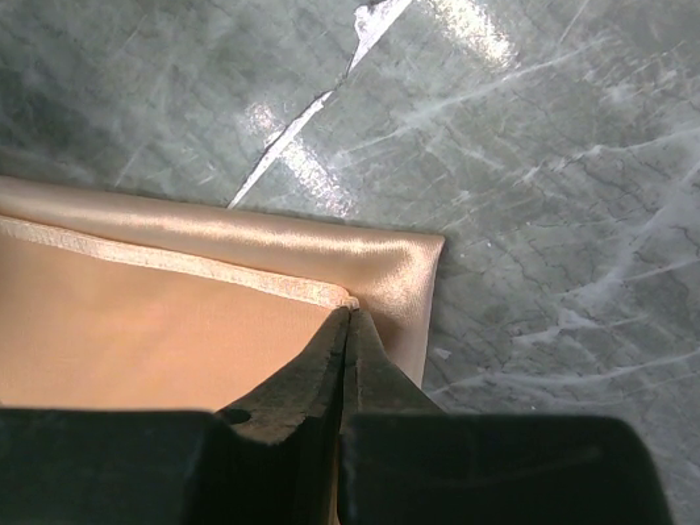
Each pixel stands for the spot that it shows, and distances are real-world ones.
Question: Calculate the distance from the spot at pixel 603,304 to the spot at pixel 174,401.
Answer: About 5.9 in

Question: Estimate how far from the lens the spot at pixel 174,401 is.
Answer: About 7.6 in

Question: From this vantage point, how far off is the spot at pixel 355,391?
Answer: About 3.5 in

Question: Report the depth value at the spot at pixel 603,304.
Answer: About 5.4 in

